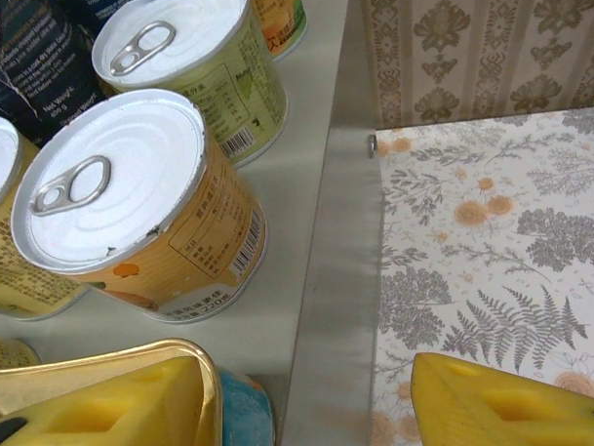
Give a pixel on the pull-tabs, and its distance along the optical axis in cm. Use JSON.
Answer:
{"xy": [73, 185], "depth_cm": 13.4}

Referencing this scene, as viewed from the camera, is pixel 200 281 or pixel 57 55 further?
pixel 57 55

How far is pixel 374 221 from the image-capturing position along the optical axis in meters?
0.43

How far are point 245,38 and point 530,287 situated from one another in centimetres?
45.5

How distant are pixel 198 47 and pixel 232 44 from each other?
0.01 meters

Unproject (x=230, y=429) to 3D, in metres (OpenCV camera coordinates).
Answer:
(-0.018, 0.055, 0.100)

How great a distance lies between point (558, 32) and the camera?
1.581ft

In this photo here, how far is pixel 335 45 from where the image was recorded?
226mm

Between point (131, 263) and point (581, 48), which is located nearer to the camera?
point (131, 263)

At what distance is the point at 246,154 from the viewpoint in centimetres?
19.4

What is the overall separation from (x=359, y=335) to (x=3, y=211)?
264 millimetres

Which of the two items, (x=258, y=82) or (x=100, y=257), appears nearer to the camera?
(x=100, y=257)

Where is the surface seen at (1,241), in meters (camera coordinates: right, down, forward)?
(-0.113, 0.007, 0.145)

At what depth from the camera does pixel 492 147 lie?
56.6cm

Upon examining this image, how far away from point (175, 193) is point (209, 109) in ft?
0.21

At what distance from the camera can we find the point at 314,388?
17.4 centimetres

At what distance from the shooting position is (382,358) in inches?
18.18

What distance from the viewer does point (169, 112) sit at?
0.14 metres
